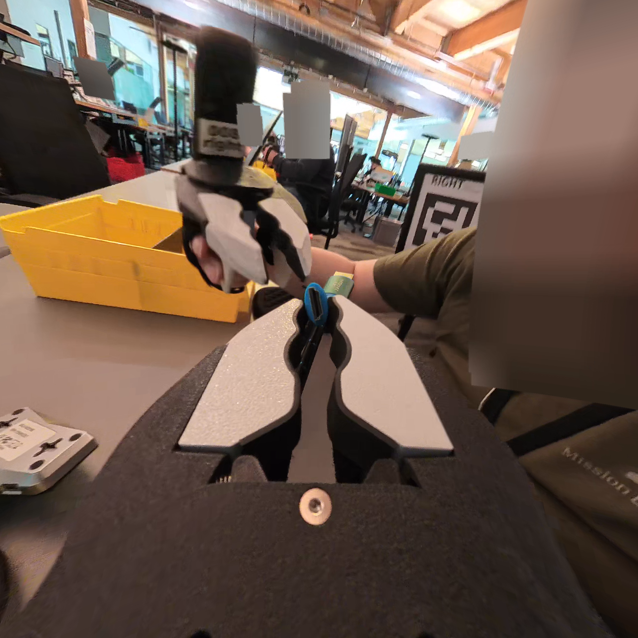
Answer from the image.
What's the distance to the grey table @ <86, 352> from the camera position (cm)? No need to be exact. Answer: 30cm
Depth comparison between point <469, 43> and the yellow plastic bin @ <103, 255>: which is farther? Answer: point <469, 43>
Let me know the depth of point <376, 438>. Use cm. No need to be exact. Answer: 7cm
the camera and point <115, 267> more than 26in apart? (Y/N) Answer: N
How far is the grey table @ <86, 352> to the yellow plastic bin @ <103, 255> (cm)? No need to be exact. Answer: 12cm
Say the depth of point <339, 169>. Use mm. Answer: 1785mm
